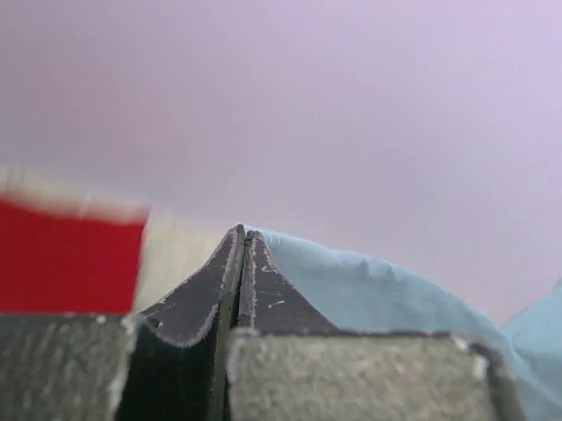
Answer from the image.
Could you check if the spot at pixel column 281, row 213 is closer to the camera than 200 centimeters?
yes
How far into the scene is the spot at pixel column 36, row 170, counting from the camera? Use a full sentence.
The spot at pixel column 36, row 170 sits 65.9 centimeters from the camera.
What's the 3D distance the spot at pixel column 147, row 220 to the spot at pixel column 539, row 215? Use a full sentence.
The Euclidean distance from the spot at pixel column 147, row 220 to the spot at pixel column 539, row 215 measures 61.5 centimeters.
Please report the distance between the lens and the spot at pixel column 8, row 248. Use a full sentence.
Measured from the camera, the spot at pixel column 8, row 248 is 52.0 centimeters away.
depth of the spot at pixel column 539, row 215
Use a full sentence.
The estimated depth of the spot at pixel column 539, row 215 from the camera is 72.1 centimeters.
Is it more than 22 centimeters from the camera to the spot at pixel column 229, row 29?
yes
